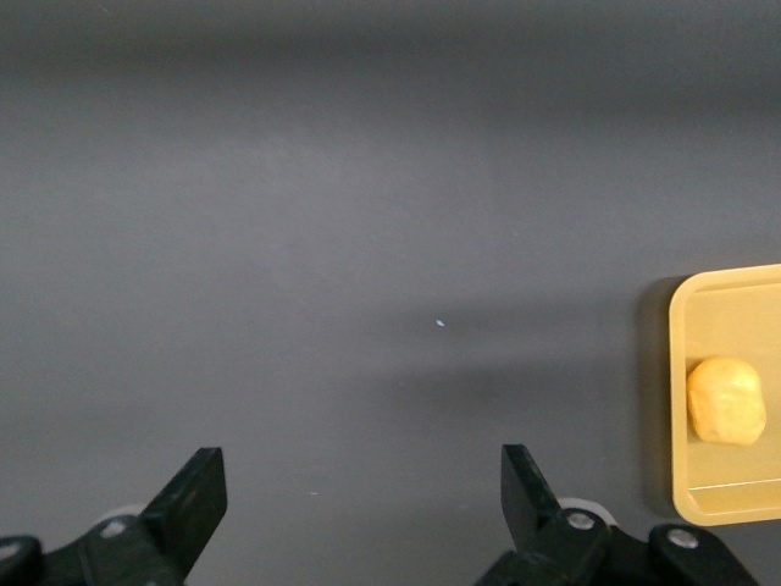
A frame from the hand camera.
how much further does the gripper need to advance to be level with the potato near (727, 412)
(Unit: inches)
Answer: Something like 10.6 inches.
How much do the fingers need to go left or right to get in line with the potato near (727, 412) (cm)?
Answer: Just about 32.2 centimeters to the right.
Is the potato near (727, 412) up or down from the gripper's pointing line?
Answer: You'd move down.
